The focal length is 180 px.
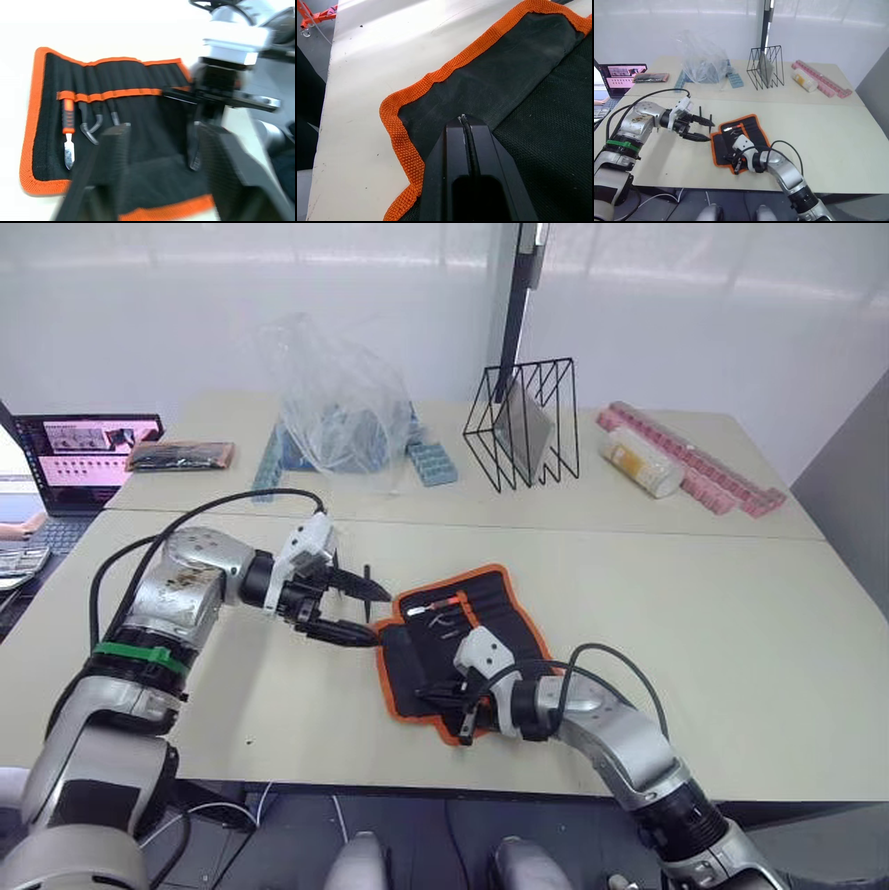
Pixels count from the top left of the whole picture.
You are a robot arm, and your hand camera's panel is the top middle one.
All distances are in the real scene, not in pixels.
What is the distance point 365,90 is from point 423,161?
77mm

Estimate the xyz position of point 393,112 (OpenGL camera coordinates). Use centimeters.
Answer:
(-3.1, -0.2, -11.0)

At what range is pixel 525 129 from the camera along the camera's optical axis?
0.09 meters

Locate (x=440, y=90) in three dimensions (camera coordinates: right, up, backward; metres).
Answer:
(-0.002, 0.013, -0.120)

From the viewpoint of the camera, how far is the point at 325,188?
99mm

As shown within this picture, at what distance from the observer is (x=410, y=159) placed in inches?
3.70

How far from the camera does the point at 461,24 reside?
0.520 ft

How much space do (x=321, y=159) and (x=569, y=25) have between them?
0.635ft

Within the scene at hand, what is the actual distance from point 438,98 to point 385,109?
33mm

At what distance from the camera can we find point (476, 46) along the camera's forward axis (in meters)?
0.13

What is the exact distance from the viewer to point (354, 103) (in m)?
0.13

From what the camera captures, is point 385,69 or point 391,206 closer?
point 391,206

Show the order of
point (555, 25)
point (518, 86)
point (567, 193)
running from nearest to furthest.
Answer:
point (567, 193), point (518, 86), point (555, 25)

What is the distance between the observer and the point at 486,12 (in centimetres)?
16.2

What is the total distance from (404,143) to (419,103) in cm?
2.9

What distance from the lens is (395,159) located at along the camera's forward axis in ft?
0.33

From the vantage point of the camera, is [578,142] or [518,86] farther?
[518,86]
